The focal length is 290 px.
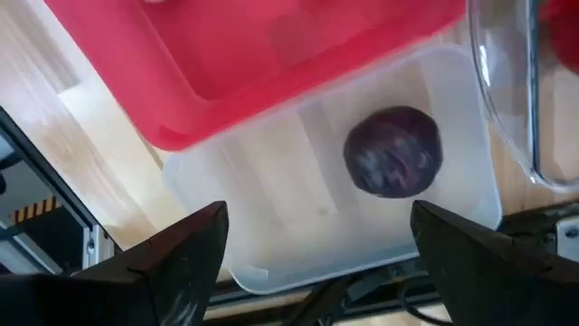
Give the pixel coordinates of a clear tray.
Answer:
(270, 225)

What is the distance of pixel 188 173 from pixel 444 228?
222mm

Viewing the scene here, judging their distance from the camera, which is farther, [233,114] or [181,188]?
[181,188]

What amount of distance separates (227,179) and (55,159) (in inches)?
6.30

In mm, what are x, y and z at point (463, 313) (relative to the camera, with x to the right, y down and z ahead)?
(46, 40, 79)

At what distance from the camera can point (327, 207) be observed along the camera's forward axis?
0.263 m

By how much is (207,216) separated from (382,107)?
169 mm

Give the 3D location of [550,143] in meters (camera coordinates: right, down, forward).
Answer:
(0.194, -0.017, 0.220)

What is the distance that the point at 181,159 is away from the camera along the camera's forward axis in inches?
10.00

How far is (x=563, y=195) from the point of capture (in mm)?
237

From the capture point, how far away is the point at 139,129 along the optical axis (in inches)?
6.65

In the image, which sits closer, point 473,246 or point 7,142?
point 473,246

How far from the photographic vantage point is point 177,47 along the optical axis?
210 mm

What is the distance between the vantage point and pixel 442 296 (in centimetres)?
8.9

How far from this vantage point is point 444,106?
0.214m

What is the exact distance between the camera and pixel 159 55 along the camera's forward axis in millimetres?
208

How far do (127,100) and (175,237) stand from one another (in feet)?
0.409

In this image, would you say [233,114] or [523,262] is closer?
[523,262]
